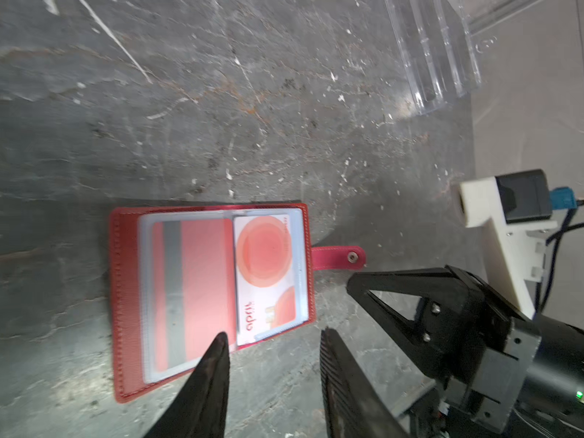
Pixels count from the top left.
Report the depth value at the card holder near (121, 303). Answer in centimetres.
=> Maybe 13.8 cm.
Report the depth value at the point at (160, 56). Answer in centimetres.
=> Depth: 16.2 cm.
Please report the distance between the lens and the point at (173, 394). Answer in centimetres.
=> Somewhere near 16.6 cm.
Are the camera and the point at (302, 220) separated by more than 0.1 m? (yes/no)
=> yes
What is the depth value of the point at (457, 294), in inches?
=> Roughly 7.1 in from the viewpoint.
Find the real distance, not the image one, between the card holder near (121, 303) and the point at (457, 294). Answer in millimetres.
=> Close to 217 mm.
